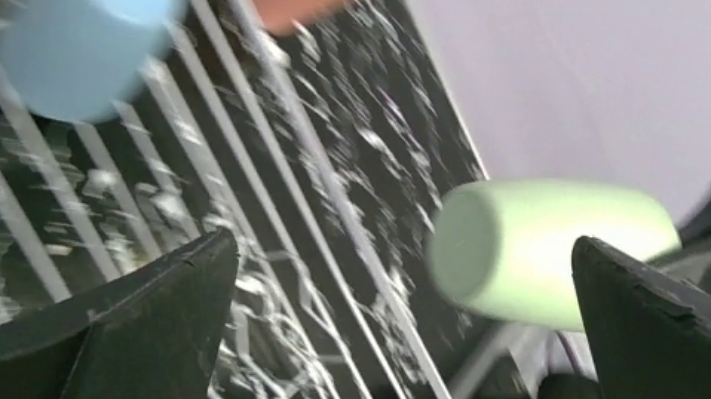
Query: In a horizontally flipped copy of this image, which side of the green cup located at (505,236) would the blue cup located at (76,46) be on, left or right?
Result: right
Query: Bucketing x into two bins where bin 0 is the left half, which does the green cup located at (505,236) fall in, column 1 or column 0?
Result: column 1
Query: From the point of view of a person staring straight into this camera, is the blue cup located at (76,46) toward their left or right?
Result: right
